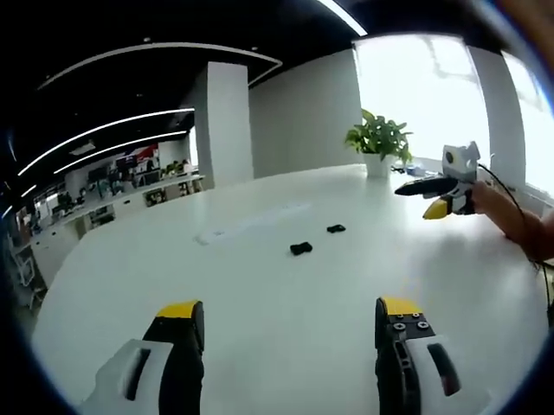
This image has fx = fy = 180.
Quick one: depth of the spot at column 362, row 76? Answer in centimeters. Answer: 181.3
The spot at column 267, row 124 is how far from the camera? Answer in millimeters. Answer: 3120
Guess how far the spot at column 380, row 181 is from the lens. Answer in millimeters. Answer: 742
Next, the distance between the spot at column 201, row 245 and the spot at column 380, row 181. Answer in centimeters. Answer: 76.0
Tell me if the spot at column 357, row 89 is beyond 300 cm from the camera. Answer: nope
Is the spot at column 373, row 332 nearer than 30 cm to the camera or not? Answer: yep
